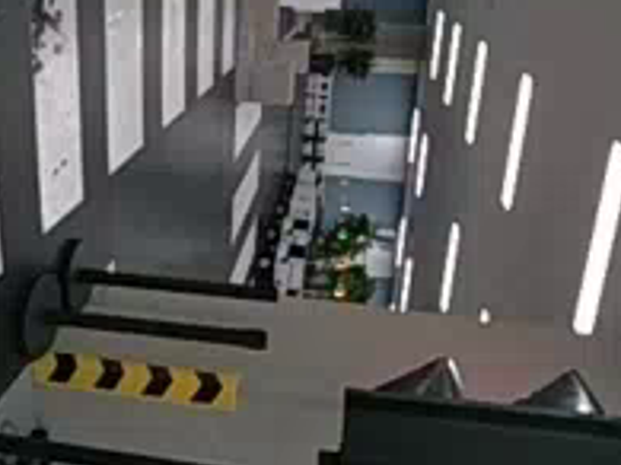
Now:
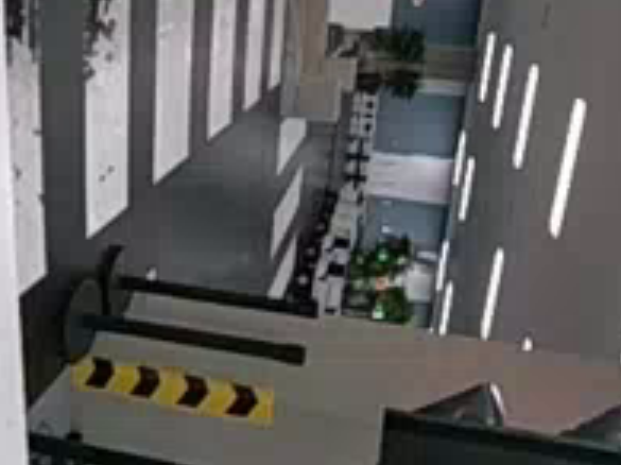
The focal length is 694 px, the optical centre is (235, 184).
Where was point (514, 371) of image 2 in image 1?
[469, 343]
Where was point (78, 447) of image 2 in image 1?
[42, 444]
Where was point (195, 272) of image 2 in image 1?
[156, 261]
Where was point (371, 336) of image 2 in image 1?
[329, 316]
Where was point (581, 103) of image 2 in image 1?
[527, 78]
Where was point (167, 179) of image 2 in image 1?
[122, 170]
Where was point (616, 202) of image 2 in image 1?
[563, 173]
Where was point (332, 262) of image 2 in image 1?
[293, 244]
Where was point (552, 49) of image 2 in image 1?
[499, 26]
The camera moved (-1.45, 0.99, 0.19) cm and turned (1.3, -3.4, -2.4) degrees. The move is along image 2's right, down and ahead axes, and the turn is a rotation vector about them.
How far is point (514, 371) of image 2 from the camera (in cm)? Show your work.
Match in image 1: (469, 343)
Lens distortion: small
With the camera's turn undone = (469, 343) rotated by (-1.3, 3.4, 2.4) degrees = (510, 374)
Parallax in x = 510 - 514 = -4 px, too small to triangulate
Depth: about 283.8 cm
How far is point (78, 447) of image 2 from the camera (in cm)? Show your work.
Match in image 1: (42, 444)
Lens distortion: small
With the camera's turn undone = (42, 444) rotated by (-1.3, 3.4, 2.4) degrees = (73, 451)
Parallax in x = 73 - 78 = -5 px, too small to triangulate
Depth: about 181.2 cm
